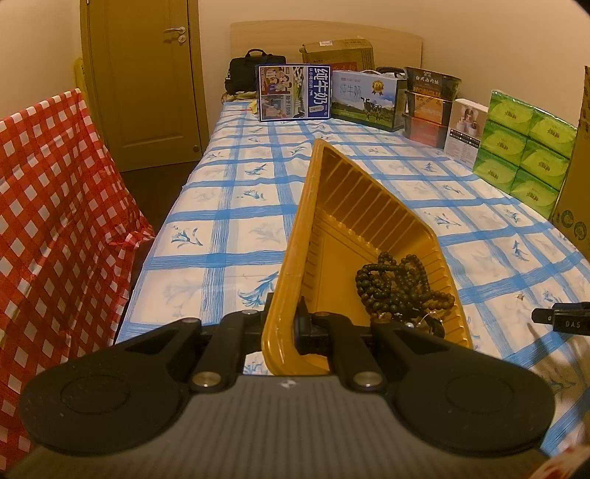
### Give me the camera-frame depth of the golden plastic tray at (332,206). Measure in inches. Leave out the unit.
12.3

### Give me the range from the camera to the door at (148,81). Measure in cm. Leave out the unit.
150.9

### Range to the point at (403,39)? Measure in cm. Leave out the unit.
143.4

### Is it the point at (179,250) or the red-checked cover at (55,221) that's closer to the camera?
point at (179,250)

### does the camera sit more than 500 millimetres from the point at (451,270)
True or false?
False

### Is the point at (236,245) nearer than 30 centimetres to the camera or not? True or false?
False

